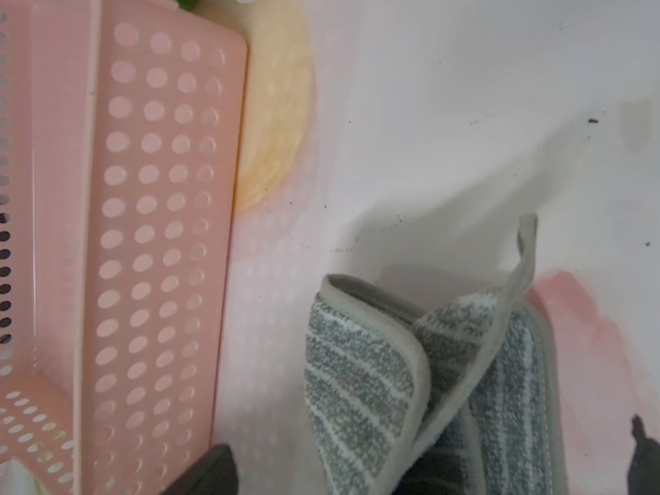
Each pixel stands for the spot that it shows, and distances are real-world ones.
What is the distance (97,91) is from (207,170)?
2.63 inches

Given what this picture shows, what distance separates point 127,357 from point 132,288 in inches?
1.49

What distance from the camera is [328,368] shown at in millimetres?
185

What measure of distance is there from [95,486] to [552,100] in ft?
0.99

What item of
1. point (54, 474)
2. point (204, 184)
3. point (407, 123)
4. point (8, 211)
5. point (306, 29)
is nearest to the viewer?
point (407, 123)

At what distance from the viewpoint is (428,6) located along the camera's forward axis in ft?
0.62

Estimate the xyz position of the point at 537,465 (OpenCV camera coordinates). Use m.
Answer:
(0.095, 0.094, 0.180)

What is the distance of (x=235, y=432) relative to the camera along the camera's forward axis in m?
0.32

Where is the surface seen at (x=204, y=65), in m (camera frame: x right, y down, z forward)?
(-0.063, -0.090, 0.241)

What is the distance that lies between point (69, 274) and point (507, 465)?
0.39m

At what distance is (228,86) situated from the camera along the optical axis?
255 millimetres

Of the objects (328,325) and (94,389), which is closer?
(328,325)

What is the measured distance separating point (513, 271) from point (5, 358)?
47.7 cm

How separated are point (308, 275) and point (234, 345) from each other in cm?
8.2

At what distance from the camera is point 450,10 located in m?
0.18

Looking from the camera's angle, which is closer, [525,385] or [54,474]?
[525,385]

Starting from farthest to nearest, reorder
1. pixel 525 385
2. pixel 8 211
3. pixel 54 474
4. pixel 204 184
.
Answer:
1. pixel 8 211
2. pixel 54 474
3. pixel 204 184
4. pixel 525 385

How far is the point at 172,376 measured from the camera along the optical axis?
29.0 centimetres

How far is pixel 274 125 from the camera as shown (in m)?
0.26

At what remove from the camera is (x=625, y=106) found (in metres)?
0.14

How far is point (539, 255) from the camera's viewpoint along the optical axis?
0.17 m

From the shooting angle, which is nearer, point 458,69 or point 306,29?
point 458,69

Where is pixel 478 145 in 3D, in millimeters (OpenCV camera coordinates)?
(68, -44, 182)
